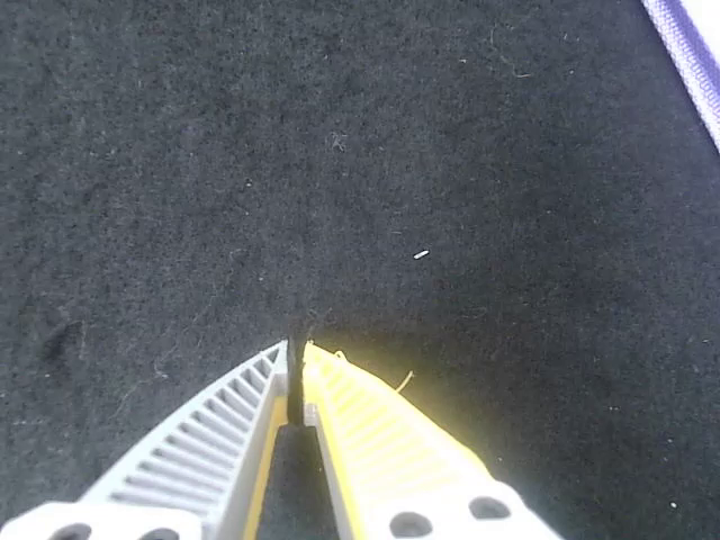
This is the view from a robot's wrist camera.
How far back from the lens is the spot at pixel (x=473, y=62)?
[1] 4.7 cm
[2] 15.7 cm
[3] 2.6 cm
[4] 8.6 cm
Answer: 2
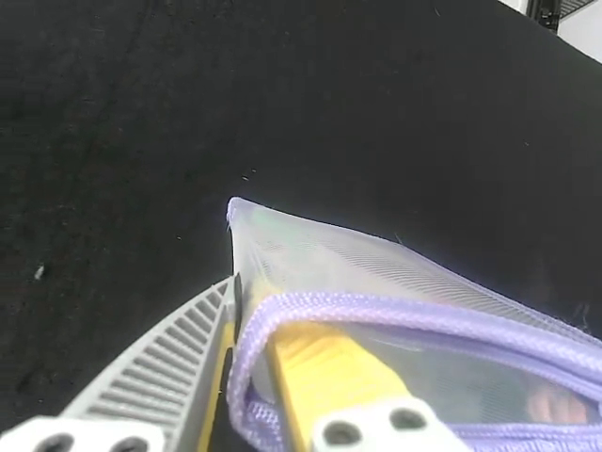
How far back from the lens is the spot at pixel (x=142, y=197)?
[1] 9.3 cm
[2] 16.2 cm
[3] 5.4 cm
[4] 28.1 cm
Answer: 4
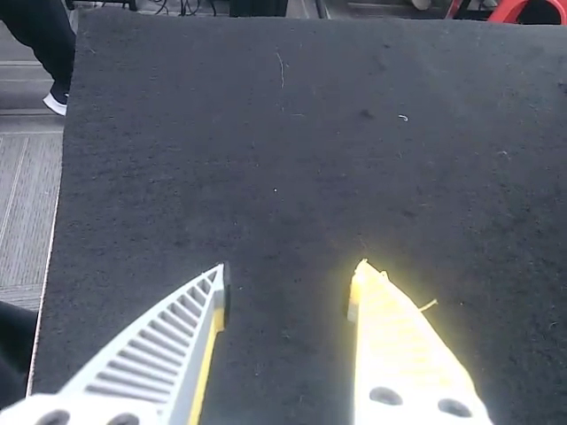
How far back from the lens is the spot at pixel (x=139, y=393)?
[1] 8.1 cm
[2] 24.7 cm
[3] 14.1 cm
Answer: 1
